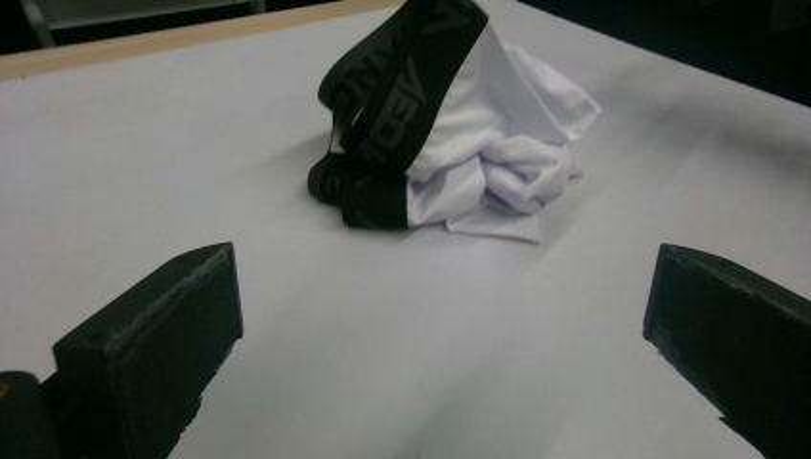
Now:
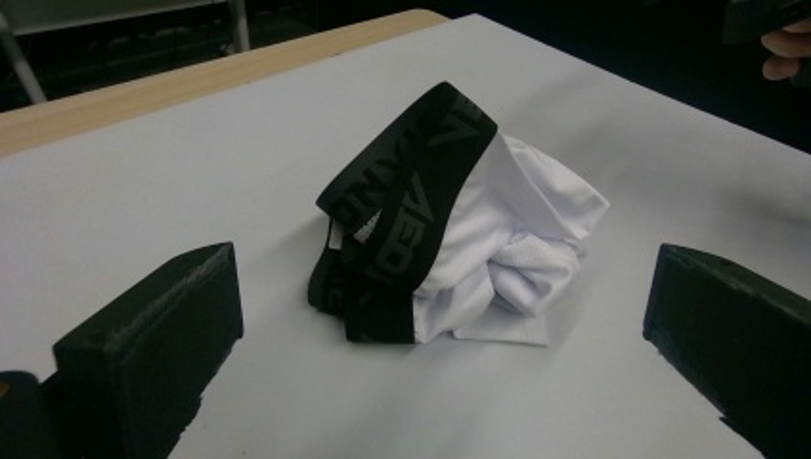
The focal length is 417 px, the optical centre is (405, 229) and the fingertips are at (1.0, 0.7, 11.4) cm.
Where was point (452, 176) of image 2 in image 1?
[446, 61]
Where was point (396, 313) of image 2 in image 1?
[390, 196]
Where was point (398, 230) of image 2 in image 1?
[392, 104]
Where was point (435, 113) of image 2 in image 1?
[429, 3]
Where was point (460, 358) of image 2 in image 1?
[452, 248]
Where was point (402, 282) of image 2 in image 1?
[395, 158]
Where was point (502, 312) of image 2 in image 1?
[495, 213]
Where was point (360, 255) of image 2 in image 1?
[356, 128]
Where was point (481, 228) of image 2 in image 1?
[473, 121]
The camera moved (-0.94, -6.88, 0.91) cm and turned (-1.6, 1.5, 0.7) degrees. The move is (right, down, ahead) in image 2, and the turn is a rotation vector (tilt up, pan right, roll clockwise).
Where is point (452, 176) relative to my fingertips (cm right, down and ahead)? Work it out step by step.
Match in image 1: (446, 61)
Lens distortion: small
With the camera's turn undone = (446, 61) rotated by (1.6, -1.5, -0.7) degrees = (433, 47)
Disparity in y = 47 − 176 = -129 px
Pixels from centre = 47 − 229 = -182 px
Depth = (focal length × move down − pixels from centre × move ahead) / disparity = (417 × (-6.88) − (-182) × 0.91) / (-129) = (-2868.96 − (-165.62)) / (-129) = -2703.34 / (-129) = 21.0 cm
Right of the camera = (x − centre x) × depth / focal length = (452 − 405) × 21.0 / 417 = 2.4 cm
Down from the camera = (y − centre y) × depth / focal length = (176 − 229) × 21.0 / 417 = -2.7 cm
Offset = (right, down, depth) − fingertips = (2.4, -2.7, 21.0) − (1.0, 0.7, 11.4) = (1.4, -3.4, 9.6) cm
Between the fingers? no
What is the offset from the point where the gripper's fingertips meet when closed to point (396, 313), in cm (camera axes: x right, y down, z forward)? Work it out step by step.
Match in image 1: (390, 196)
Lens distortion: small
With the camera's turn undone = (390, 196) rotated by (1.6, -1.5, -0.7) degrees = (379, 184)
Disparity in y = 184 − 313 = -129 px
Pixels from centre = 184 − 229 = -45 px
Depth = (focal length × move down − pixels from centre × move ahead) / disparity = (417 × (-6.88) − (-45) × 0.91) / (-129) = (-2868.96 − (-40.95)) / (-129) = -2828.01 / (-129) = 21.9 cm
Right of the camera = (x − centre x) × depth / focal length = (396 − 405) × 21.9 / 417 = -0.5 cm
Down from the camera = (y − centre y) × depth / focal length = (313 − 229) × 21.9 / 417 = 4.4 cm
Offset = (right, down, depth) − fingertips = (-0.5, 4.4, 21.9) − (1.0, 0.7, 11.4) = (-1.5, 3.7, 10.5) cm
Between the fingers? no
